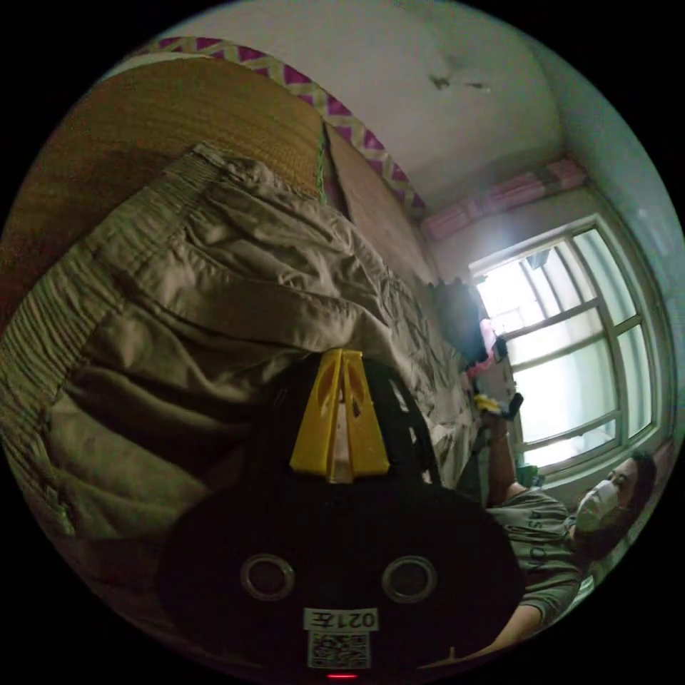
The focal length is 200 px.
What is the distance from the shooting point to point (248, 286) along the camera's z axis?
133 mm

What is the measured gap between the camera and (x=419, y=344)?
467 millimetres

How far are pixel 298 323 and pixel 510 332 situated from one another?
1.95 meters

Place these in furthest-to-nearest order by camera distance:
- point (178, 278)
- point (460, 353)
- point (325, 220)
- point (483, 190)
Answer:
point (483, 190) > point (460, 353) > point (325, 220) > point (178, 278)

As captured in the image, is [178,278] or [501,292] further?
[501,292]

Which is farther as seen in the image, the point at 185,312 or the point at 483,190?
the point at 483,190

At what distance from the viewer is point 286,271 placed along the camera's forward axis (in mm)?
173

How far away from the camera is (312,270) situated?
20.1 cm

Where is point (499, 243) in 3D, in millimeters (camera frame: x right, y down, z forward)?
(1434, -995, 1413)

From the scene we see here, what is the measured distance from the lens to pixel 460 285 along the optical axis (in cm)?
80.7

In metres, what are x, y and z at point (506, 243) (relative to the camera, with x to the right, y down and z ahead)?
(1.483, -0.987, 1.372)

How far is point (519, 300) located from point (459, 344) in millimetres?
1333

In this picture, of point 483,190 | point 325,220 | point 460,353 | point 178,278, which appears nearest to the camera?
point 178,278

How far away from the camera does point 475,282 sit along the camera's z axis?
1650 mm

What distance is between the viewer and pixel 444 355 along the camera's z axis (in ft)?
2.23

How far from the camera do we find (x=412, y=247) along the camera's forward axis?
0.97 m

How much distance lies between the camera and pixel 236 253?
0.14m

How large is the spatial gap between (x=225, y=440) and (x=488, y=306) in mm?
2166

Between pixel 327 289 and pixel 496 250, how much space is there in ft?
6.79

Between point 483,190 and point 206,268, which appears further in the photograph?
point 483,190

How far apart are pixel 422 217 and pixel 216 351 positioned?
241.6cm

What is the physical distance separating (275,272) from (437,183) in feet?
7.20

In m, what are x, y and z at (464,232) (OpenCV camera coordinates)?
(1.177, -1.176, 1.618)
